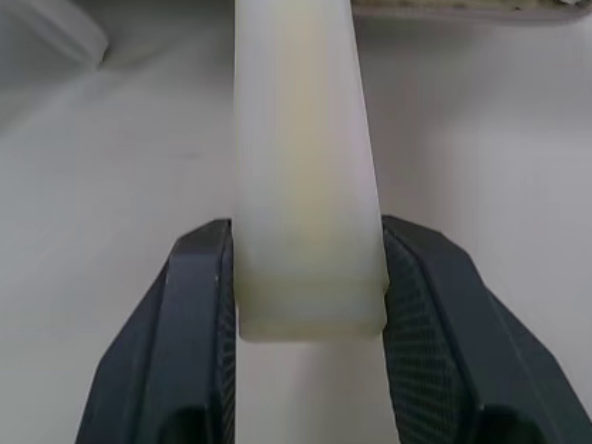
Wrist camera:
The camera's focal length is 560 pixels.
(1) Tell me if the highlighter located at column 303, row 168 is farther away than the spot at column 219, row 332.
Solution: yes
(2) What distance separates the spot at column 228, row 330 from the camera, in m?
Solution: approximately 0.071 meters
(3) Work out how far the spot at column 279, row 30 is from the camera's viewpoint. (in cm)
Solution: approximately 10.3 centimeters
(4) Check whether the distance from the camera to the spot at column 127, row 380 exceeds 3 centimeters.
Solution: yes
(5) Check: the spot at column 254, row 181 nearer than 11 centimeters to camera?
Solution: yes
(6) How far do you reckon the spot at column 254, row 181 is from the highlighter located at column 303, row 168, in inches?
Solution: approximately 0.3 inches
